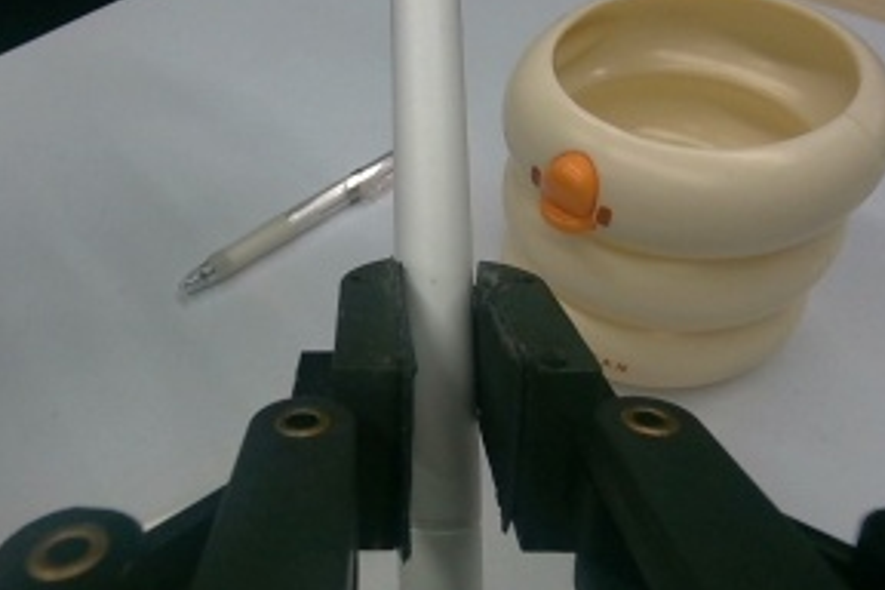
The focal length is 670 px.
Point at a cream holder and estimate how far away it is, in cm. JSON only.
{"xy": [705, 112], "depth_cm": 22.9}
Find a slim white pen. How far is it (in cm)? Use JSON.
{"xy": [364, 182], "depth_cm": 30.2}
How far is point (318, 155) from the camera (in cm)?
33.0
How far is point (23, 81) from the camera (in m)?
0.409
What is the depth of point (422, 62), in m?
0.095
